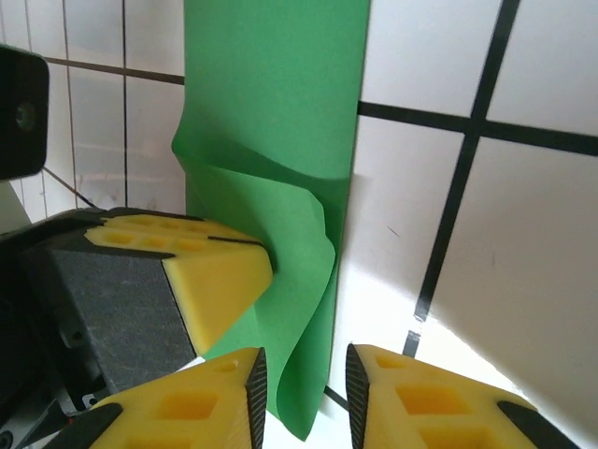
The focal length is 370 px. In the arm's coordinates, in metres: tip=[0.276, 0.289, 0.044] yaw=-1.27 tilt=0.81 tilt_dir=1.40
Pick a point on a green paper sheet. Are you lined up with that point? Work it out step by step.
Green paper sheet: at (263, 145)
Where the gripper would land if lowered vertically: (378, 325)
Gap right in the picture ≈ -0.050 m
Gap up in the picture ≈ 0.059 m
Picture right, in the arm's axes = (cos(yaw), sin(yaw)) = (cos(-1.27), sin(-1.27)) = (0.296, -0.955)
Picture up, in the arm's axes = (-sin(yaw), cos(yaw)) = (0.955, 0.296)
Move = gap right * picture right + gap up * picture up = -0.050 * (0.296, -0.955) + 0.059 * (0.955, 0.296) = (0.042, 0.065) m
Target = tip + move = (0.276, 0.289) + (0.042, 0.065) = (0.318, 0.354) m
Distance to move = sqrt(0.042^2 + 0.065^2) = 0.077 m
Lined up (within 0.02 m)? 0.077 >= 0.02, so no
